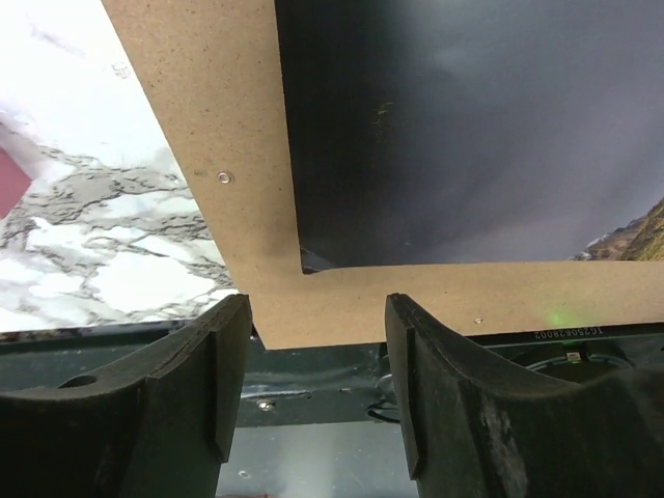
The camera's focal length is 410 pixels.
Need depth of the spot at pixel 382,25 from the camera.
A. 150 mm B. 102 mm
B
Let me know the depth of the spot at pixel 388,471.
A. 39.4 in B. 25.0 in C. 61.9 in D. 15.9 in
D
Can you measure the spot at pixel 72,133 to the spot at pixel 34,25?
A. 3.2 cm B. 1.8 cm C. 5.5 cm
A
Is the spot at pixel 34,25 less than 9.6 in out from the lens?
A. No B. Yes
B
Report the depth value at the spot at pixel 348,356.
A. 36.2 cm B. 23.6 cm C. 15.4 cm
B
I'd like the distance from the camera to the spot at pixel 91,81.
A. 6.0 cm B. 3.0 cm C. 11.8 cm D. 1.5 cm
C
